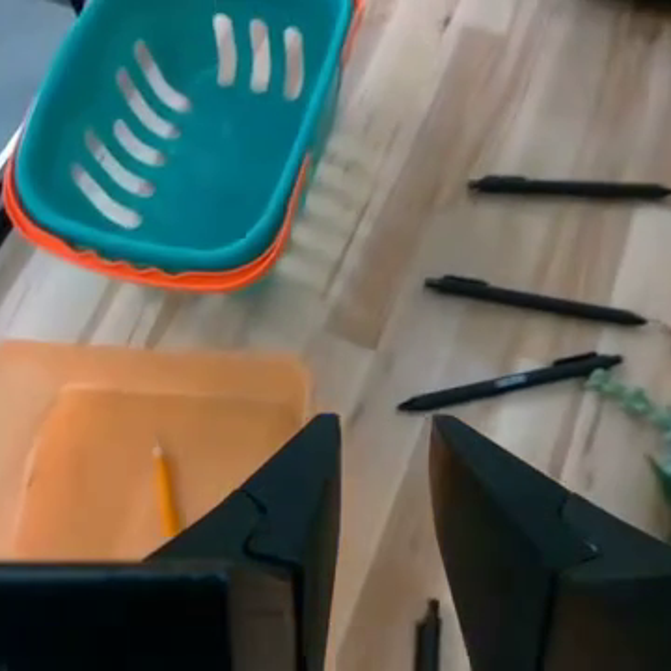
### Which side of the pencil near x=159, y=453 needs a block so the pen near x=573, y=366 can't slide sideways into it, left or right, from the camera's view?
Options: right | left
right

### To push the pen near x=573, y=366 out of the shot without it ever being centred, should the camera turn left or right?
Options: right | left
left

